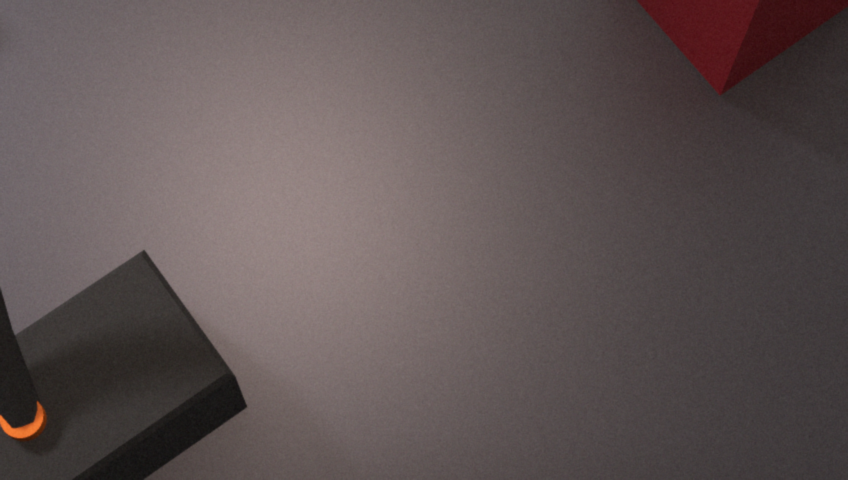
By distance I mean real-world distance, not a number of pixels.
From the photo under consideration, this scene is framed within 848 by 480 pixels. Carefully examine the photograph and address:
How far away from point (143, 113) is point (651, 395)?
0.720 ft

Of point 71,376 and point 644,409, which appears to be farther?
point 644,409

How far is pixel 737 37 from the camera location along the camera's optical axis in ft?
1.93

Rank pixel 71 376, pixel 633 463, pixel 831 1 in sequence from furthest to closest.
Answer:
pixel 831 1 > pixel 633 463 > pixel 71 376

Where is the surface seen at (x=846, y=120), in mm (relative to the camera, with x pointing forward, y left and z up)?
(628, -162, 46)

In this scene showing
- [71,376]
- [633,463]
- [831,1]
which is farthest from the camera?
[831,1]

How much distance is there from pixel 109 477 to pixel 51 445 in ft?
0.08

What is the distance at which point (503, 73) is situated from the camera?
63.4 centimetres

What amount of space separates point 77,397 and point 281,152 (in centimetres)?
13.2

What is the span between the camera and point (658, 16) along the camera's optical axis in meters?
0.63

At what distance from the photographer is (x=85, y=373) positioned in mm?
544

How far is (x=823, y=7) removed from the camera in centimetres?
62.0

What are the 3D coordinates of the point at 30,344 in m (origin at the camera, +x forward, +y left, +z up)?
(0.548, 0.131, -0.035)

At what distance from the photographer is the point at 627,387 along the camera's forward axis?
592 millimetres

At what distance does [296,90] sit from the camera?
2.071 ft

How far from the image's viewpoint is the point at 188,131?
62.5 cm

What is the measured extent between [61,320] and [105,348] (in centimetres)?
1.8

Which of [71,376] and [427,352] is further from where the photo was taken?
[427,352]

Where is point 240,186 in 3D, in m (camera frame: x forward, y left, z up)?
(0.618, 0.069, 0.020)

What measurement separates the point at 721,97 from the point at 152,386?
245mm

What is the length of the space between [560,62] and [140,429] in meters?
0.22

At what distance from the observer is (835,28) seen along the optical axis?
64.1 cm
